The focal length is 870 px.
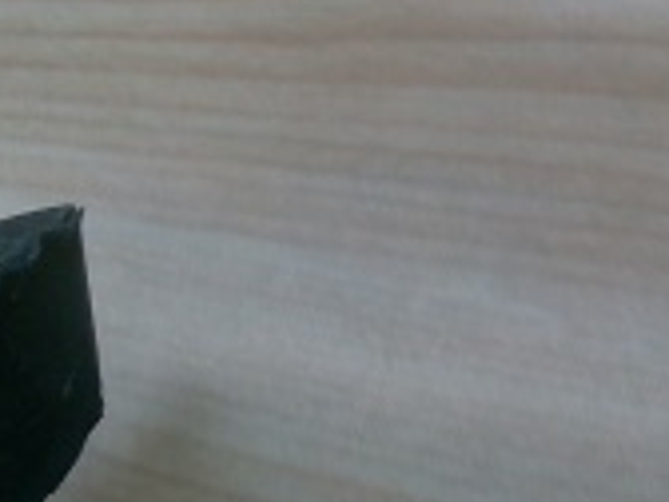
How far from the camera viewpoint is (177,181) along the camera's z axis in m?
0.123

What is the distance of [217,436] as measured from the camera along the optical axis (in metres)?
0.106

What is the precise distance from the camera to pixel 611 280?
0.107 metres

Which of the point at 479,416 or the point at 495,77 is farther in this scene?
the point at 495,77

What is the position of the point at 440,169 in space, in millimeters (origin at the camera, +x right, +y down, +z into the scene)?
(15, -11, 118)

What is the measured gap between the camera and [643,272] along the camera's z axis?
0.107 metres

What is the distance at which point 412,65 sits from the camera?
0.126 metres

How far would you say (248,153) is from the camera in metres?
0.123

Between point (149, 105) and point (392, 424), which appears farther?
point (149, 105)

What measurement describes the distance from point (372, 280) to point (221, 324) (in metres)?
0.020

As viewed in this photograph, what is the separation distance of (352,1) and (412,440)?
0.068 meters

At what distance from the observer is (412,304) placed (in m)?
0.110

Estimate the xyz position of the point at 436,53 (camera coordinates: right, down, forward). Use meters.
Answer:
(0.015, -0.029, 0.126)

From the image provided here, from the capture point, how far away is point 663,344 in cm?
10.3

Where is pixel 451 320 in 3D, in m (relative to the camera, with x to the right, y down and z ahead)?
(0.015, 0.009, 0.108)

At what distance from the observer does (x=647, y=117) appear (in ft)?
0.382

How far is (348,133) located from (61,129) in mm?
42

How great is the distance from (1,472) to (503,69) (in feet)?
0.271

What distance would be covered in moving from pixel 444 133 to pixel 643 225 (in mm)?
30

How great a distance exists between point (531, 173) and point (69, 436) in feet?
0.214
